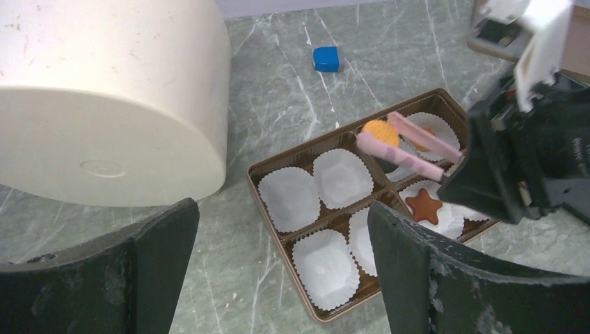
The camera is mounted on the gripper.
In image coordinates where y increases downward, which object has the smaller y value: the brown star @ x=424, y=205 or the small blue cube @ x=328, y=60?
A) the brown star
B) the small blue cube
B
Sliding a ruler held flat across the picture from its bottom edge upward, which of the small blue cube @ x=328, y=60 or the brown star does the ruler reach first?
A) the small blue cube
B) the brown star
B
For an arm entering from the right edge of the camera's view, which of the small blue cube @ x=328, y=60 or the brown star is first in line?
A) the brown star
B) the small blue cube
A
Cutting a strip off one side of this photo to lose the small blue cube @ x=328, y=60 but keep the brown star, which side should I cut, left or right?
A) left
B) right
A
